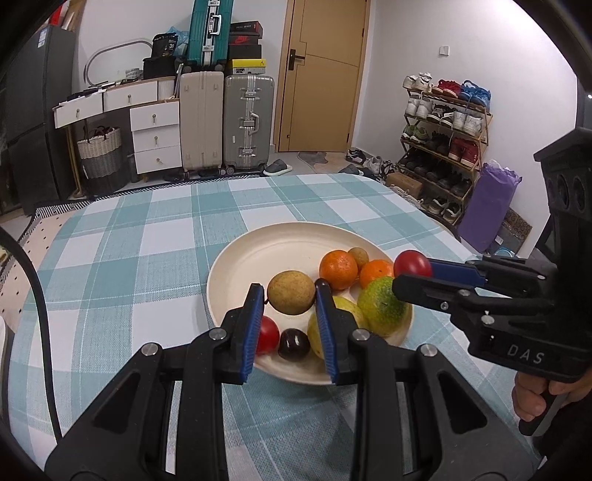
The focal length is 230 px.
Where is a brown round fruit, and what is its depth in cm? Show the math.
Pixel: (291, 292)
Opposite edges: (267, 293), (314, 293)
Size in pixels = 314 − 267 = 47 px
Real size ≈ 2.5 cm
Distance = focal length × real size / size in pixels = 230 × 2.5 / 47 = 12.2 cm
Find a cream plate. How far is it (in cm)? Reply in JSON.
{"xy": [237, 266], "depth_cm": 23.1}
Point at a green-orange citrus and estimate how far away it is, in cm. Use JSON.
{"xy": [383, 309], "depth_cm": 16.1}
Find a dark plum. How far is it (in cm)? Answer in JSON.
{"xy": [293, 344], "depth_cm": 15.3}
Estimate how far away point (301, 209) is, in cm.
36.8
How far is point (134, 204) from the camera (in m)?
0.332
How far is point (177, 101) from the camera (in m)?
1.156
